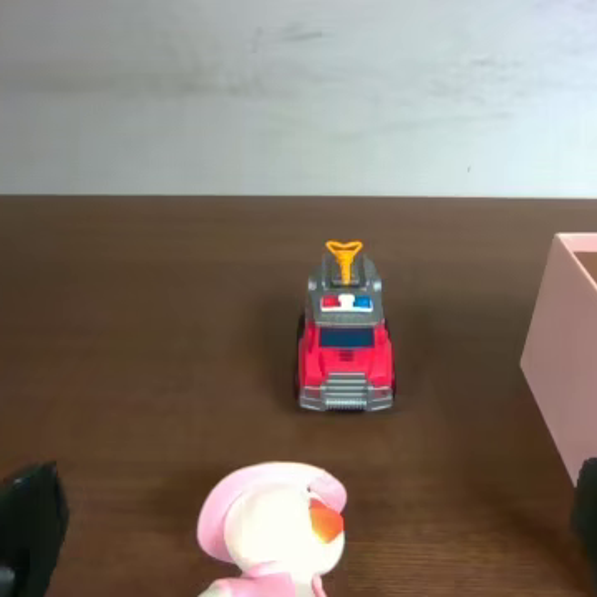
What two moves in the plane perpendicular to the gripper's axis would put the TCP in line with the pink-and-white duck toy, in centimeters?

2.1 cm to the left and 11.4 cm down, then it's aligned.

How much approach distance remains between the fingertips and the red toy fire truck, in centimeters?

About 20.3 cm, forward only.

Is the red toy fire truck left or right of the robot hand?

Pretty sure it's right.

Along the direction of approach, how far does the pink-and-white duck toy lie ahead of the tips, in centimeters?

It's 9.4 cm.

